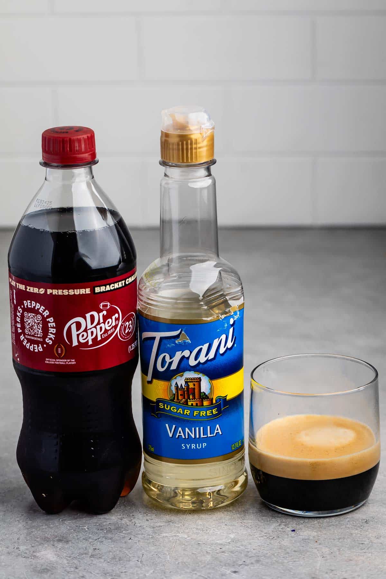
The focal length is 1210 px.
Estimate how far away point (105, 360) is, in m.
0.709
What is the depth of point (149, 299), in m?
0.729
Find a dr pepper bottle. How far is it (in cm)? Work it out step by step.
Location: (74, 332)
Edges: (68, 126), (92, 511)
Size in the image = √((92 - 68)² + (511 - 126)²) = 386 px
Physical size ≈ 22.6 cm
Distance = focal length × physical size / size in the image = 1210 × 22.6 / 386 = 70.8 cm
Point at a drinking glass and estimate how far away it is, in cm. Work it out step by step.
Location: (315, 432)
Edges: (314, 516), (315, 353)
Size in the image = √((315 - 314)² + (516 - 353)²) = 163 px
Physical size ≈ 9.6 cm
Distance = focal length × physical size / size in the image = 1210 × 9.6 / 163 = 71.3 cm
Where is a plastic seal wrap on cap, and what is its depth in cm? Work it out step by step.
Location: (187, 135)
Edges: (184, 106), (190, 163)
Size in the image = √((190 - 184)² + (163 - 106)²) = 57 px
Physical size ≈ 3.2 cm
Distance = focal length × physical size / size in the image = 1210 × 3.2 / 57 = 67.9 cm
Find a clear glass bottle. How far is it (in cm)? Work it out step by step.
Location: (190, 333)
Edges: (184, 107), (196, 506)
Size in the image = √((196 - 184)² + (506 - 107)²) = 399 px
Physical size ≈ 23.7 cm
Distance = focal length × physical size / size in the image = 1210 × 23.7 / 399 = 71.9 cm
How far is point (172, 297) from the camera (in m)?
0.719
